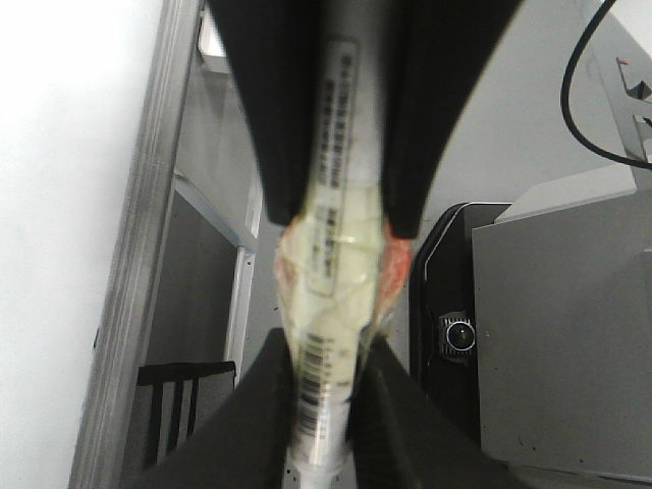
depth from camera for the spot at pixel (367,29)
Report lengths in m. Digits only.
0.074
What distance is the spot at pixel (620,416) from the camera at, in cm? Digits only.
52.3
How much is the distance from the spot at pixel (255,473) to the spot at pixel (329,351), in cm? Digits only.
3.5
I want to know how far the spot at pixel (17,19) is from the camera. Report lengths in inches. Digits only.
8.2
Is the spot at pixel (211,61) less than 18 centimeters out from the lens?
no
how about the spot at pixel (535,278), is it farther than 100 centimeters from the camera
no
